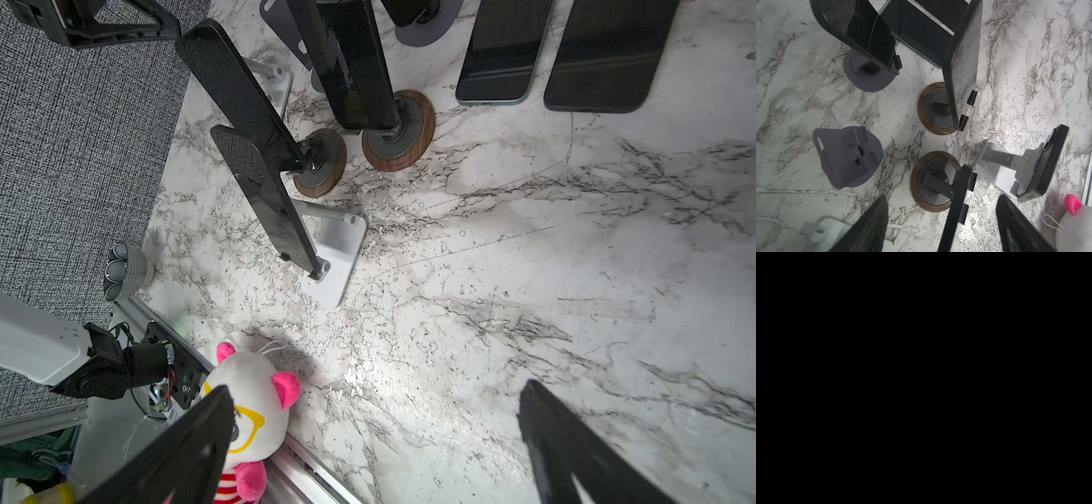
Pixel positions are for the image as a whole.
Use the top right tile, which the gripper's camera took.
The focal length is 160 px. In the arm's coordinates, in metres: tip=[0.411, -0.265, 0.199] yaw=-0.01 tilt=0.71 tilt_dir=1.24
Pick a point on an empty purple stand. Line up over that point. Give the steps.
Empty purple stand: at (849, 157)
Spot straight below the gripper: (910, 167)
Gap right in the picture ≈ -0.078 m
Gap up in the picture ≈ 0.021 m
Picture right, in the arm's axes = (cos(yaw), sin(yaw)) = (cos(-0.01), sin(-0.01)) = (1.000, -0.010)
Picture up, in the arm's axes = (-sin(yaw), cos(yaw)) = (0.010, 1.000)
Move = gap right · picture right + gap up · picture up = -0.078 · (1.000, -0.010) + 0.021 · (0.010, 1.000) = (-0.078, 0.022) m
Goal = tip + move = (0.411, -0.265) + (-0.078, 0.022) = (0.333, -0.243) m
Length of the move = √((-0.078)² + 0.022²) = 0.081 m
Lined up already (within 0.02 m)? 0.081 ≥ 0.02, so no
